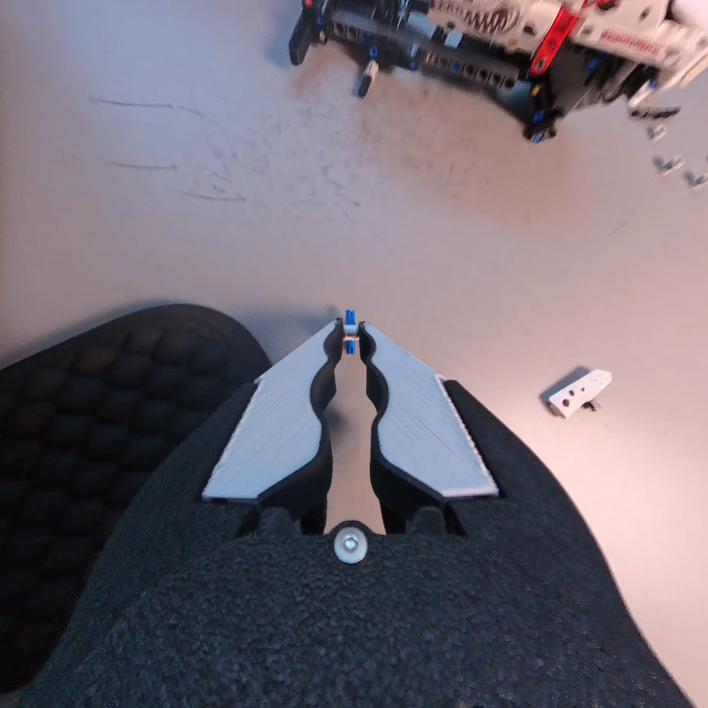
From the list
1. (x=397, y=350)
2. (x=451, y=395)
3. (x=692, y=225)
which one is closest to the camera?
(x=451, y=395)

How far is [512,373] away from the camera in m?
0.177

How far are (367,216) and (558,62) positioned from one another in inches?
4.99

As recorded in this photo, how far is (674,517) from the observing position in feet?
0.584

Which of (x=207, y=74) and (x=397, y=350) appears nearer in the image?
(x=397, y=350)

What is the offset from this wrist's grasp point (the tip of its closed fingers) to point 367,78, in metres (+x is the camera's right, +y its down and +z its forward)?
(0.008, -0.149, 0.024)

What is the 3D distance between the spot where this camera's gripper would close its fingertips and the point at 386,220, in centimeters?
7.2

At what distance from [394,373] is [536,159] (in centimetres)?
19.2

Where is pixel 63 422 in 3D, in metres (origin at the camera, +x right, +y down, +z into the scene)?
(-0.127, 0.030, 0.130)

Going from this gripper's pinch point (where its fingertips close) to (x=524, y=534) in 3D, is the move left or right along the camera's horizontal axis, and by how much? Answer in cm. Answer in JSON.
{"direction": "right", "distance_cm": 3.3}

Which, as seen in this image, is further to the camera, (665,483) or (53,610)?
(665,483)

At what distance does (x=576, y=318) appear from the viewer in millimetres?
185

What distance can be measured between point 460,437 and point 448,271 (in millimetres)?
128

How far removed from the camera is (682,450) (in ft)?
0.601

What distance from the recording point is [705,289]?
7.74 inches

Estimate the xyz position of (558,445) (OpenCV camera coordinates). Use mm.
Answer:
(121, 54, 175)

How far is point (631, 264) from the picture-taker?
0.192 m

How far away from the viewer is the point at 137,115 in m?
0.167

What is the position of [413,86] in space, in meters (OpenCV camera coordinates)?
(0.038, -0.169, 0.187)

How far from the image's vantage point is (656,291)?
0.192 m

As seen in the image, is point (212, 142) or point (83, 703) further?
point (212, 142)

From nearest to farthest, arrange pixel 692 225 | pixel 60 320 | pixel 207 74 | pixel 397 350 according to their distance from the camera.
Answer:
1. pixel 397 350
2. pixel 60 320
3. pixel 207 74
4. pixel 692 225

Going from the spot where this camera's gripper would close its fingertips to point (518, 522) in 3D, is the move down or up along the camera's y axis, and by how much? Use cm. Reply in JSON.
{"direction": "down", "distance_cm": 4.8}

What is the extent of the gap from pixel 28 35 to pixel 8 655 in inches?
11.92

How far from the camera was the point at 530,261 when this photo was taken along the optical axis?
0.607ft

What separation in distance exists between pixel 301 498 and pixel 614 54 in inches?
9.19

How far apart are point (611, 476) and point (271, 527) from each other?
0.211 m
